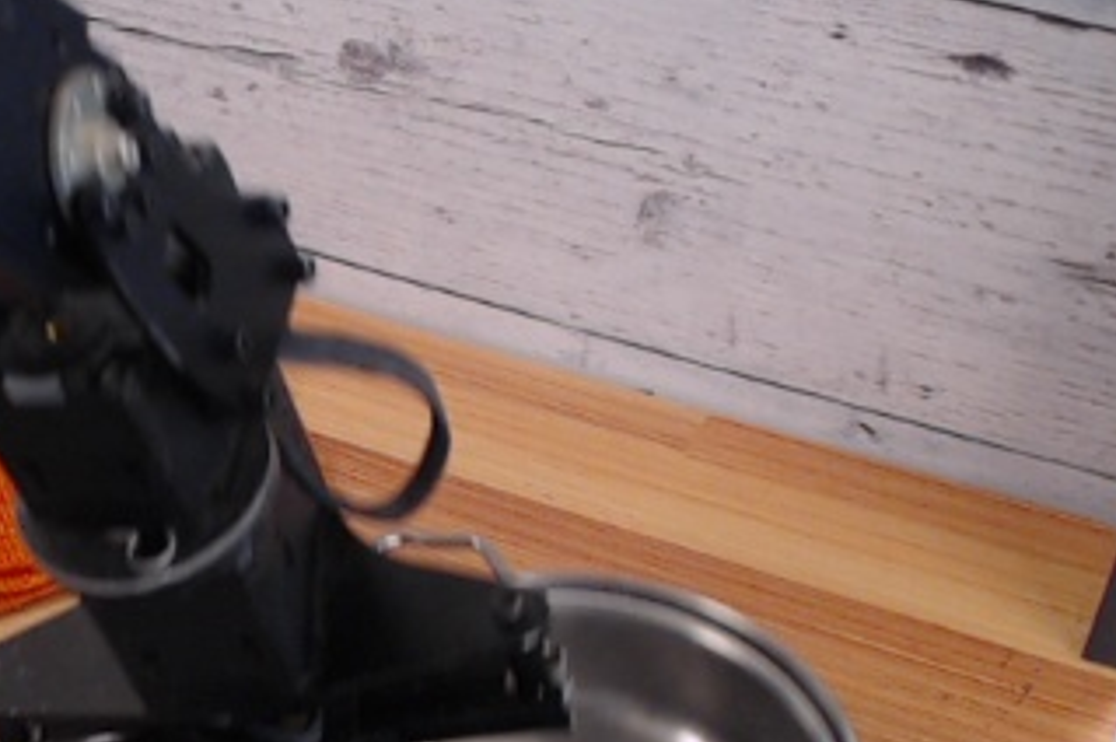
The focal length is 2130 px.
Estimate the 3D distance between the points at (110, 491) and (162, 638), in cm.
3.6
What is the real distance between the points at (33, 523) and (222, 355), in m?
0.046
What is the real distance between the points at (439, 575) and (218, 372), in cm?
7.3
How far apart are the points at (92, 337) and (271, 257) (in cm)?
3.3
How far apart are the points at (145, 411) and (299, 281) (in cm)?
4.1
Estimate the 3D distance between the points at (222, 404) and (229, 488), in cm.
2.1
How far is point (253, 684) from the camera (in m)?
0.337
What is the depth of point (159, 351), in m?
0.274
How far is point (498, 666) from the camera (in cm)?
35.2
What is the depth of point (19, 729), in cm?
36.9
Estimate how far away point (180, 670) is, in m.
0.335
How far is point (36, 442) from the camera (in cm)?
29.3
